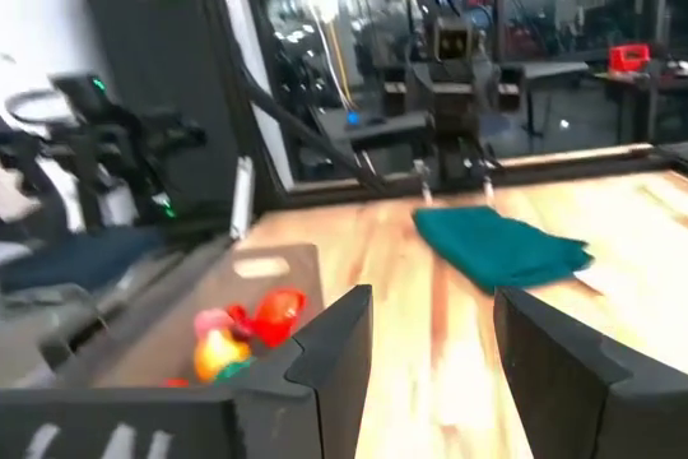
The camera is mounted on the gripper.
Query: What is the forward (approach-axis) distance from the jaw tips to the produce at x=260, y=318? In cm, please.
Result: ~22.7 cm.
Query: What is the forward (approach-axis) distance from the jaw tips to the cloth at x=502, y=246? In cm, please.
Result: ~37.2 cm.
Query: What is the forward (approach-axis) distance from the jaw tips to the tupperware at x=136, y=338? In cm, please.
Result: ~19.4 cm.
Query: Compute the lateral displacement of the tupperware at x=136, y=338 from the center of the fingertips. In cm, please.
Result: Left: 23.3 cm.
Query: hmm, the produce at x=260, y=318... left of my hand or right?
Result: Left.
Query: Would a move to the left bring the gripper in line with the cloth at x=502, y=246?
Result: No.
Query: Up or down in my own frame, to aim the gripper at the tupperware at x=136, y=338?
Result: Down.
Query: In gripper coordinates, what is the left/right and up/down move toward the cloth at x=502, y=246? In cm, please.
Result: Right: 11.3 cm / down: 14.2 cm.
